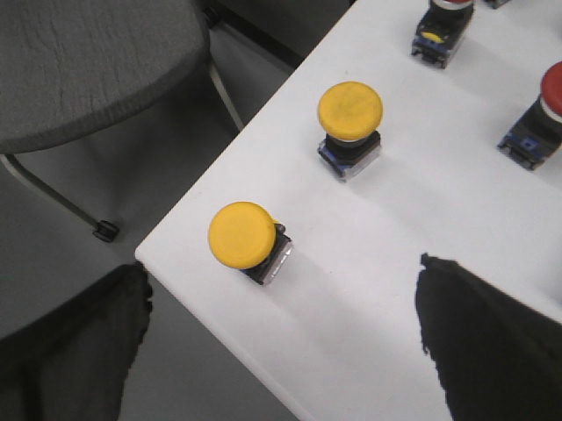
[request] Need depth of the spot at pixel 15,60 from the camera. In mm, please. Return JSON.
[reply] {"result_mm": 785}
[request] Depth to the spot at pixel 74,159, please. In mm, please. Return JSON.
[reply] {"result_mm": 1228}
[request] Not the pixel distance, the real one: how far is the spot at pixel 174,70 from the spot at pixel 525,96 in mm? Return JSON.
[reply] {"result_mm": 572}
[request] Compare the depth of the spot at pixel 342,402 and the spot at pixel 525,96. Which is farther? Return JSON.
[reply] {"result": "spot at pixel 525,96"}
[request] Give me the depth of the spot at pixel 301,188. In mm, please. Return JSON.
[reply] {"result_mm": 322}
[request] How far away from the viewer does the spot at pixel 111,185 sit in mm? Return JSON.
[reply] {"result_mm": 1186}
